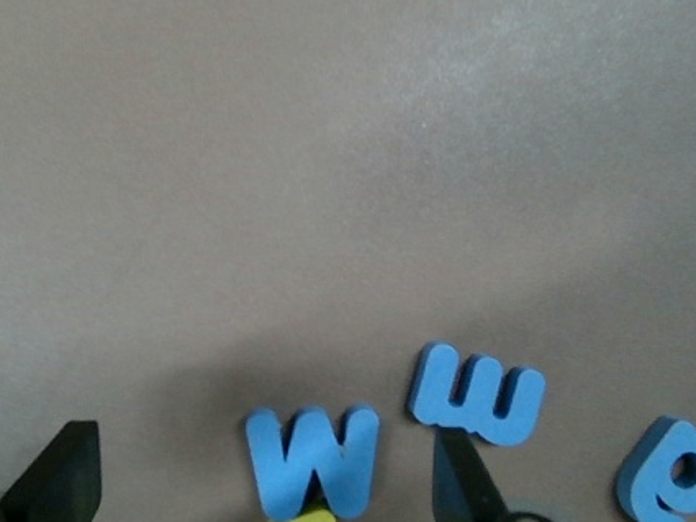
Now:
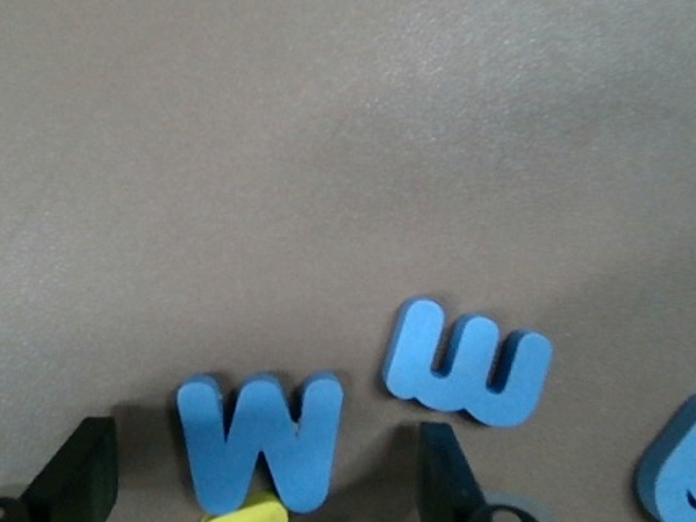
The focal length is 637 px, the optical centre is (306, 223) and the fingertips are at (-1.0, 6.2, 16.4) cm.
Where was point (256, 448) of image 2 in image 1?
[310, 466]
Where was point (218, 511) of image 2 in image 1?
[280, 519]
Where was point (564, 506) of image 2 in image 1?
[558, 510]
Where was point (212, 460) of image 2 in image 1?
[274, 477]
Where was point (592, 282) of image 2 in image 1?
[575, 326]
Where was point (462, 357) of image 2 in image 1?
[473, 389]
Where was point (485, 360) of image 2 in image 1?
[492, 392]
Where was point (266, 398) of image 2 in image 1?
[317, 426]
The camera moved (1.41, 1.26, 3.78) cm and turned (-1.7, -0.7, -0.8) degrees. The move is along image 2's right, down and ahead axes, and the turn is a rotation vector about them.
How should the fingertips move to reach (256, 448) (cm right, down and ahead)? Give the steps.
Same point in image 1: (310, 466)
Lens distortion: small
With the camera's turn undone = (310, 466) rotated by (1.7, 0.7, 0.8) degrees = (314, 445)
Shift in x = 314 − 256 = 58 px
Pixels from centre = 314 − 306 = 8 px
Depth = (focal length × move right − pixels from centre × move ahead) / shift = (637 × 1.41 − 8 × 3.78) / 58 = (898.17 − 30.24) / 58 = 867.93 / 58 = 15.0 cm
Right of the camera = (x − centre x) × depth / focal length = (256 − 306) × 15.0 / 637 = -1.2 cm
Down from the camera = (y − centre y) × depth / focal length = (448 − 223) × 15.0 / 637 = 5.3 cm
From the fingertips = (right, down, depth) − fingertips = (-1.2, 5.3, 15.0) − (-1.0, 6.2, 16.4) = (-0.2, -0.9, -1.4) cm
Between the fingers? maybe
